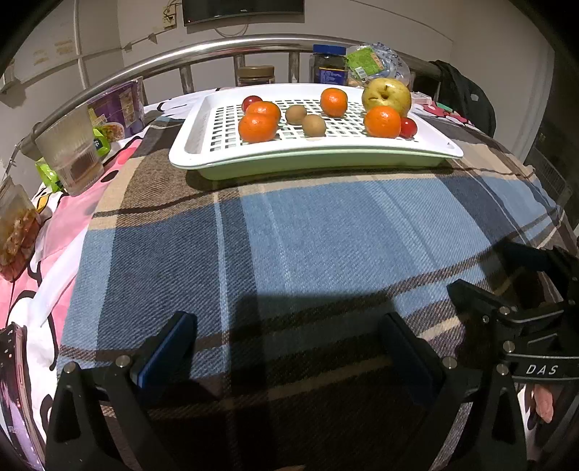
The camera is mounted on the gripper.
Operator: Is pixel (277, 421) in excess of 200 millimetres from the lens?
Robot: No.
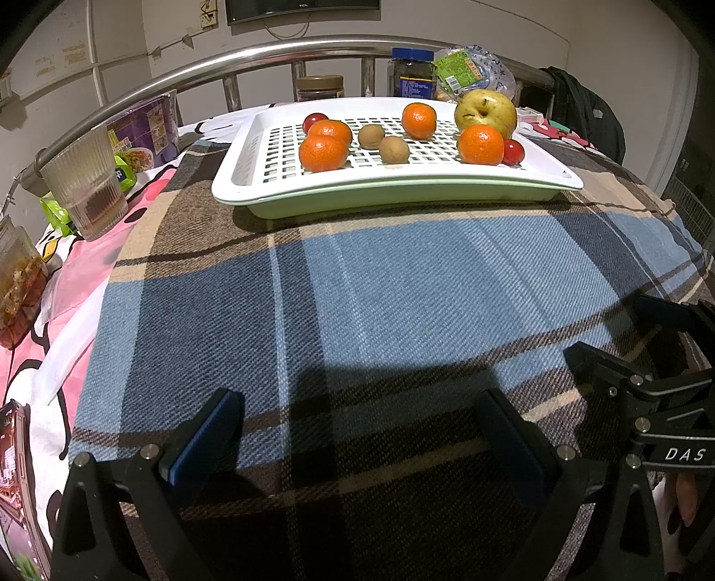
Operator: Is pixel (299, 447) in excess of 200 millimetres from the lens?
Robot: No.
